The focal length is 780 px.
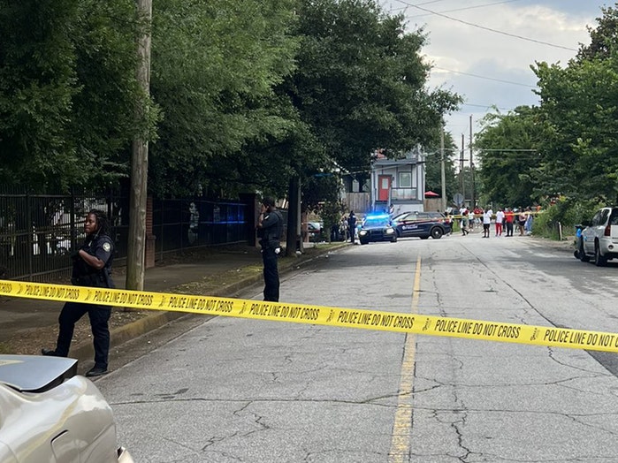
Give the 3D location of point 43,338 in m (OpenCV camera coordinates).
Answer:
(-3.33, 1.35, 9.89)

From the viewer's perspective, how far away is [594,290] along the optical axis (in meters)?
15.6

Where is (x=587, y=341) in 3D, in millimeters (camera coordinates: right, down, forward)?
(2425, 959, 6698)

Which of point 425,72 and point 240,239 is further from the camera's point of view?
point 240,239

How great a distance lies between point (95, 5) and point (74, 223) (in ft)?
28.7

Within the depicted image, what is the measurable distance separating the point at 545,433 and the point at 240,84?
11.5m

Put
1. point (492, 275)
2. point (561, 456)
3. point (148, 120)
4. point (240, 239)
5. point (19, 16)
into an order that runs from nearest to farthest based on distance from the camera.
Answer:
point (561, 456) < point (19, 16) < point (148, 120) < point (492, 275) < point (240, 239)

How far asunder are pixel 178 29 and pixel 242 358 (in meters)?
7.05

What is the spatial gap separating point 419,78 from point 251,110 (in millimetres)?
7288

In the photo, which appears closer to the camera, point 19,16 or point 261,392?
point 261,392

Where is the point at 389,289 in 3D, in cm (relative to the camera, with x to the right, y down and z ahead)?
(163, 117, 1571)

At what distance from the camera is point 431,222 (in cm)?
4485

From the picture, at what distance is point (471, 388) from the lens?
23.1ft

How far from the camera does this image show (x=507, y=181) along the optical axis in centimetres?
6260

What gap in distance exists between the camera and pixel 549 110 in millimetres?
25288

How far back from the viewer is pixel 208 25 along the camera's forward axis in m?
14.3

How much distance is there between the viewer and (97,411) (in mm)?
2979

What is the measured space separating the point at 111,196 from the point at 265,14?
6158 millimetres

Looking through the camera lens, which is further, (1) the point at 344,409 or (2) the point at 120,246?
(2) the point at 120,246

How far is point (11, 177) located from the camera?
9.77 metres

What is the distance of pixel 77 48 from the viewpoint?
9.52m

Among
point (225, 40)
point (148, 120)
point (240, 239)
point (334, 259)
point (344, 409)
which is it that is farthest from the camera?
point (240, 239)

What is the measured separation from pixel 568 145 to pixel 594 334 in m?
20.0
